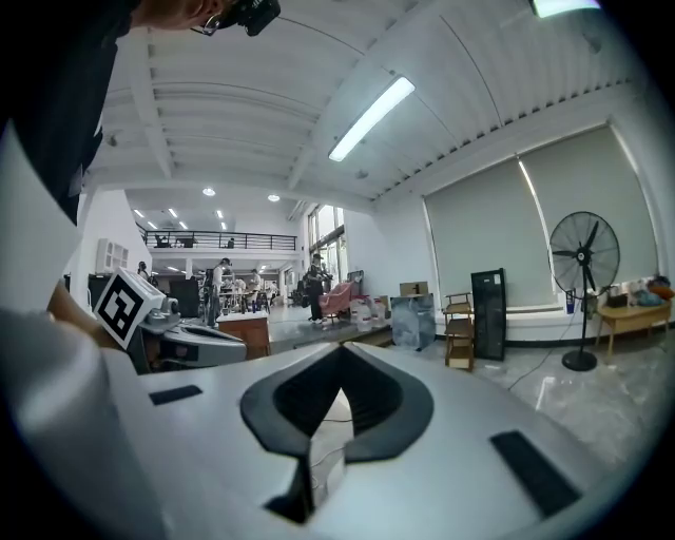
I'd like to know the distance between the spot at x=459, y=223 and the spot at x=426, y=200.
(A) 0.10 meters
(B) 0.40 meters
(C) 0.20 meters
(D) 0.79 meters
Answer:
D
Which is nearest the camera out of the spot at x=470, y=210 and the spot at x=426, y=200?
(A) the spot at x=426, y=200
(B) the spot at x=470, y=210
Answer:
B
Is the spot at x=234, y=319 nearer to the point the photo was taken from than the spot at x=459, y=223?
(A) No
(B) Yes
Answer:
B
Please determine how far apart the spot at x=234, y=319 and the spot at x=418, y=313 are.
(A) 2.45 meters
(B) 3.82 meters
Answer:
A
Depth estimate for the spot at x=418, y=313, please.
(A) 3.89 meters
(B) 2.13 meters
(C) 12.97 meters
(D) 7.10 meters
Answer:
B
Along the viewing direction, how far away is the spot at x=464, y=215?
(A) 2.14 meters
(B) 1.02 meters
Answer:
A
